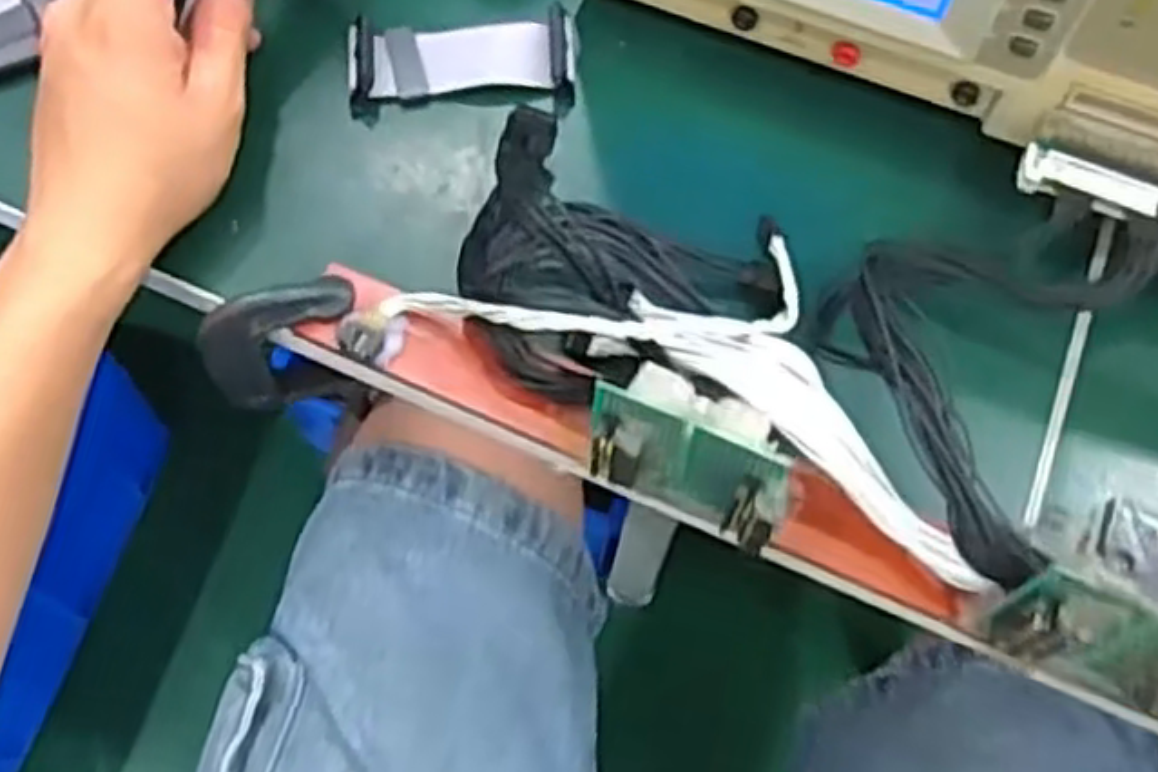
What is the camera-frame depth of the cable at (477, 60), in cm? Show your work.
Opposite edges: (349, 66), (577, 56)
True size parallel to the image plane: about 9.6 cm
Size in the image = sqrt((577 - 349)^2 + (66 - 56)^2) = 228 px
Focal length: about 1180 px
Depth = focal length * true size / size in the image = 1180 * 9.6 / 228 = 49.7 cm
